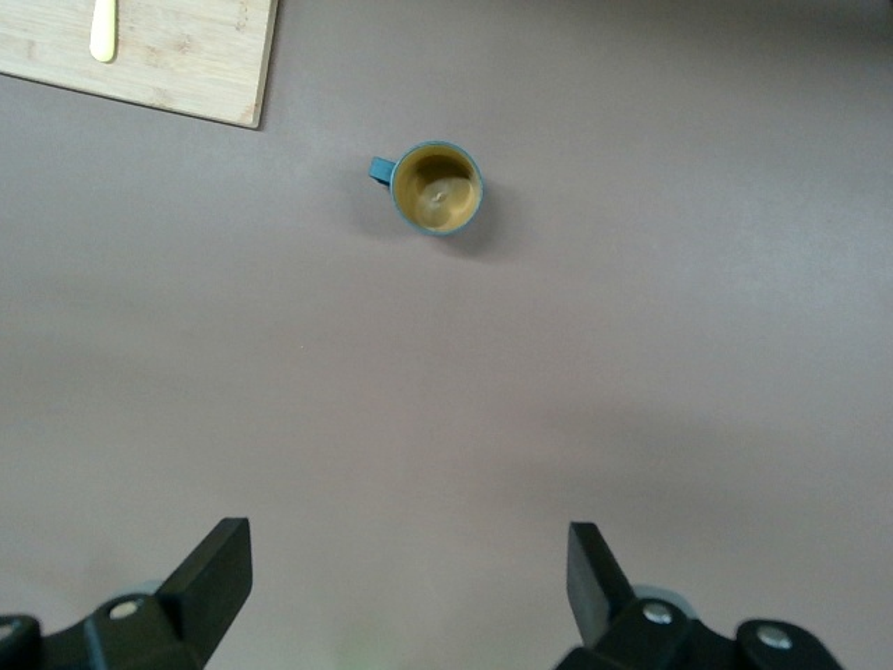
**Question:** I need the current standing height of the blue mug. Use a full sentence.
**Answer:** As it sits, the blue mug is 86 millimeters tall.

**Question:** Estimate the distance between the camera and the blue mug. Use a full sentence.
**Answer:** The camera is separated from the blue mug by 550 millimeters.

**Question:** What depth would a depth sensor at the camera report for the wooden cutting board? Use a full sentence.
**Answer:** The wooden cutting board sits 542 millimeters from the camera.

